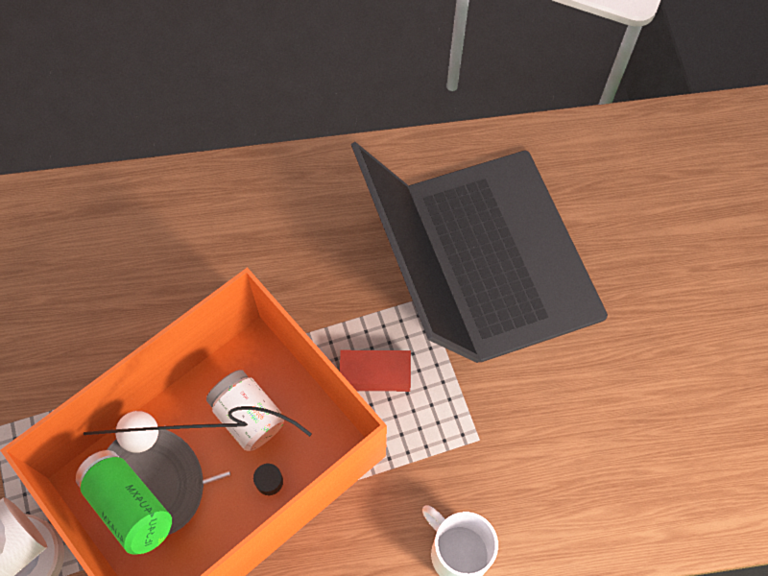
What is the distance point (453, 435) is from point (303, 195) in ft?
1.545

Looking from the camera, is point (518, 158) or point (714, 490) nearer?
point (714, 490)

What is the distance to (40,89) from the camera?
2.392 m

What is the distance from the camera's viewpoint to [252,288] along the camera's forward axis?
1351 millimetres

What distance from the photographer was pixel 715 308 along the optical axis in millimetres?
1472

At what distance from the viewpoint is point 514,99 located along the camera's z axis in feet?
7.841

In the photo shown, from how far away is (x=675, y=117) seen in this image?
63.64 inches

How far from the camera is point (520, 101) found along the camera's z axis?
2388 mm

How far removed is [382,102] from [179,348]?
4.013 feet

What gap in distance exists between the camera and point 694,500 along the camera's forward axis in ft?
4.432

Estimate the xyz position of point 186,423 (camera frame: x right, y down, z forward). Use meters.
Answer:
(-0.294, 0.202, 1.388)

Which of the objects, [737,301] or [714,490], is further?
[737,301]

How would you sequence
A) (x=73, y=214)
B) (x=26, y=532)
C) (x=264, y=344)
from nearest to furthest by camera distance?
(x=26, y=532)
(x=264, y=344)
(x=73, y=214)

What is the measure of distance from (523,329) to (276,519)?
0.498 metres

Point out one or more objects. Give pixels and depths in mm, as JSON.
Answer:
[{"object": "block", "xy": [376, 370], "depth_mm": 1389}]

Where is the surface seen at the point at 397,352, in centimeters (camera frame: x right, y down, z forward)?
(2.1, 9.7, 140.0)

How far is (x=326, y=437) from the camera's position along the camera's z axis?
1.381 meters

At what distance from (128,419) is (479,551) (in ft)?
1.714
